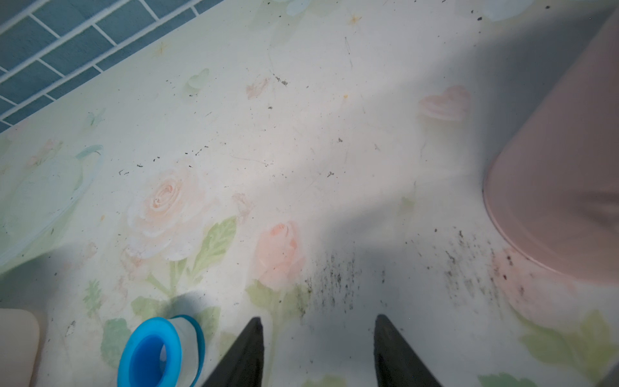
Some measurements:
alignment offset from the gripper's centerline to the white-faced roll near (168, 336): Left 10.3 cm and down 6.2 cm.
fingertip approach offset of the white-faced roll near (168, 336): 3.4 cm.
